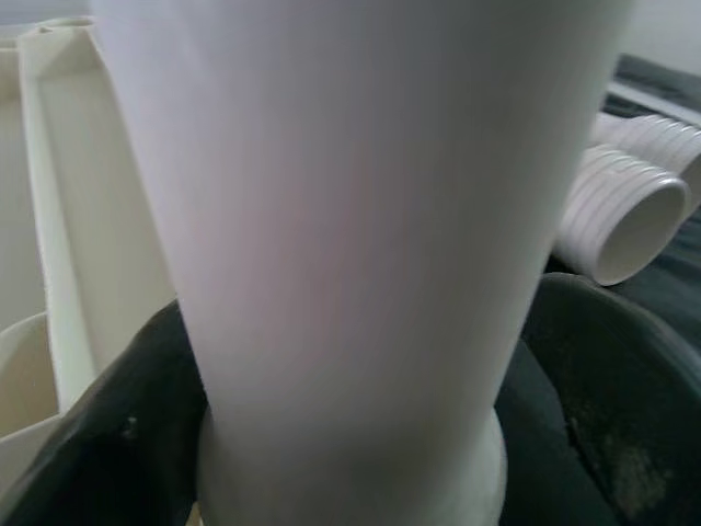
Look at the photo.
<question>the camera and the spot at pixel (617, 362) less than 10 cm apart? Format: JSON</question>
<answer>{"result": true}</answer>
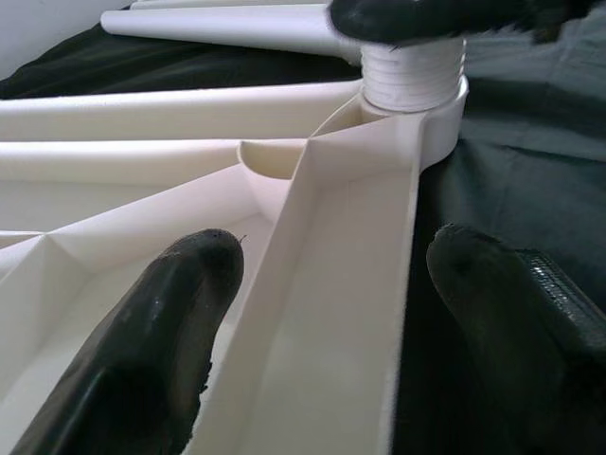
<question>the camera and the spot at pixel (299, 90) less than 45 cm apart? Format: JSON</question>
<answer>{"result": true}</answer>
